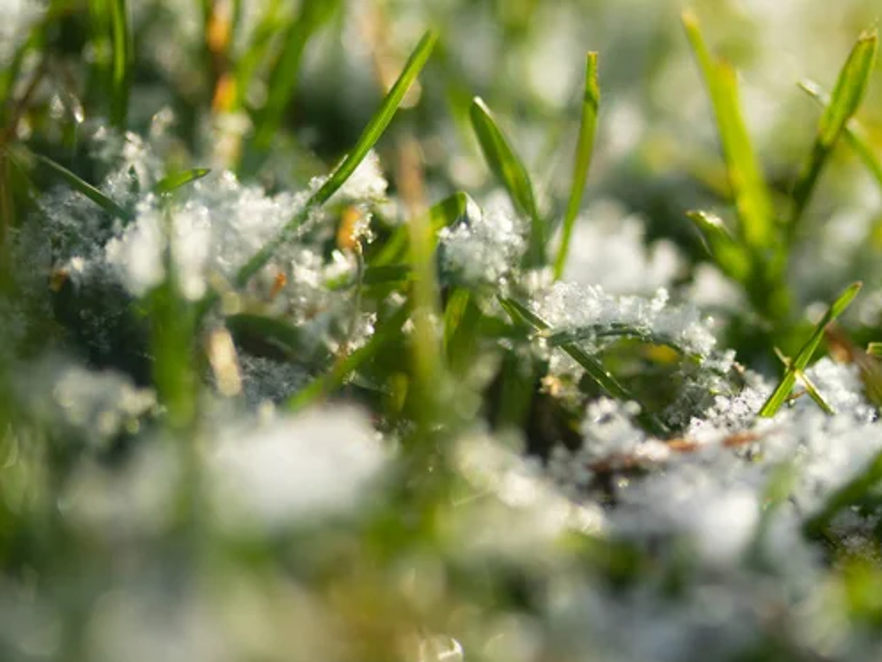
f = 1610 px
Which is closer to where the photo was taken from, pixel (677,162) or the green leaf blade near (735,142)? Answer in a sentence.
Between pixel (677,162) and the green leaf blade near (735,142), the one closer to the camera is the green leaf blade near (735,142).
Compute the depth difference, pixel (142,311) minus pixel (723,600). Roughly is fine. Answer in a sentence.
The depth offset of pixel (142,311) relative to pixel (723,600) is 1 in.
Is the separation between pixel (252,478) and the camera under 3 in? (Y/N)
N
